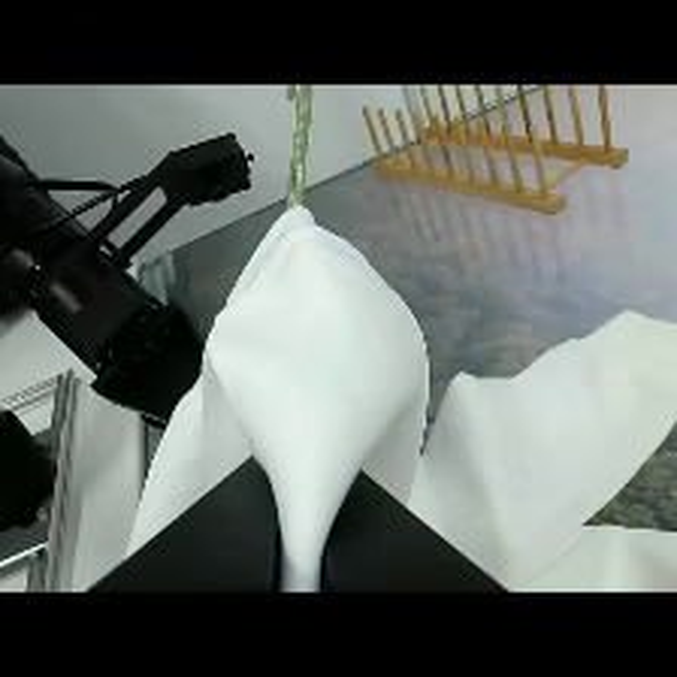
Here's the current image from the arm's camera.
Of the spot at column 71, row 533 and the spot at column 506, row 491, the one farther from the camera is the spot at column 71, row 533.
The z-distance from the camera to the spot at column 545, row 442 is 54.8 cm.
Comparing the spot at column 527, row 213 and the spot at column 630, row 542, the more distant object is the spot at column 527, row 213.
